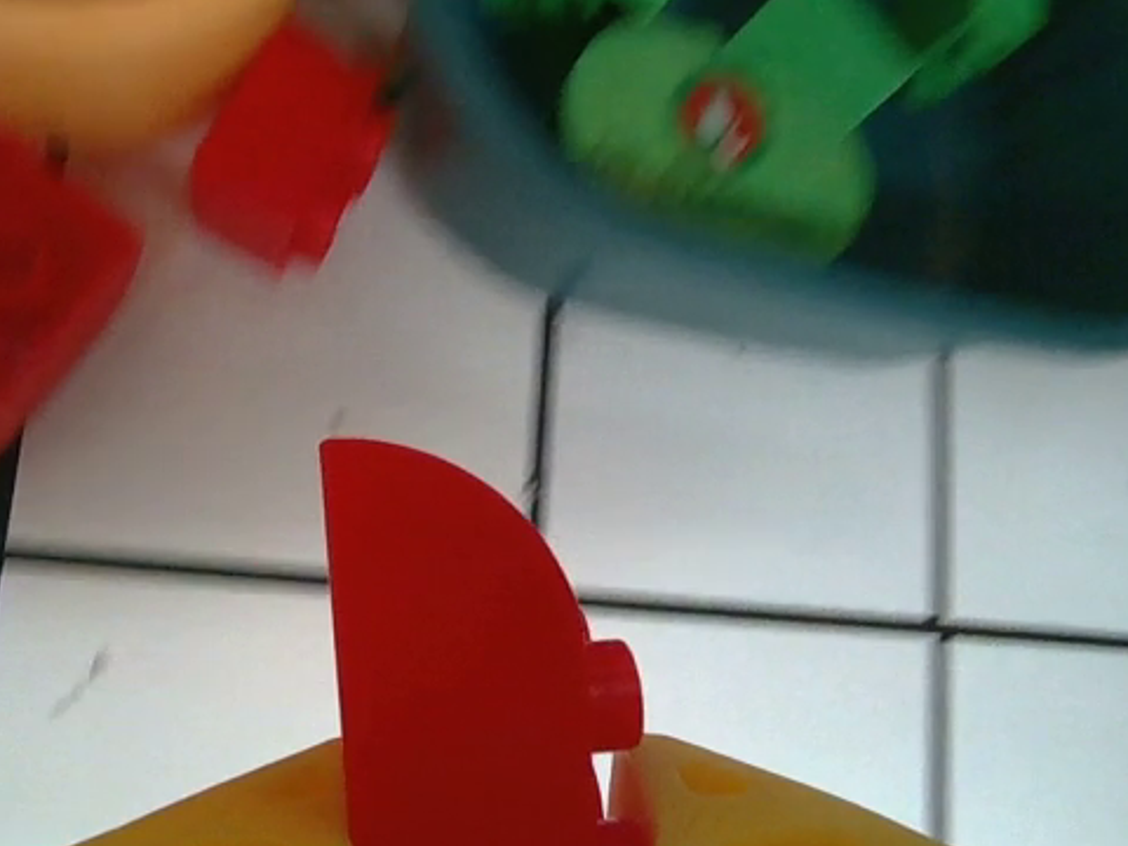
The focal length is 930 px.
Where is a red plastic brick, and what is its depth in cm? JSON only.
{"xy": [480, 692], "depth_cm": 7.0}
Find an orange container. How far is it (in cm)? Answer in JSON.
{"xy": [99, 57], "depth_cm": 12.6}
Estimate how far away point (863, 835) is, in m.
0.071
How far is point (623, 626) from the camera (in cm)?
19.2
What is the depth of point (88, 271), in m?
0.152
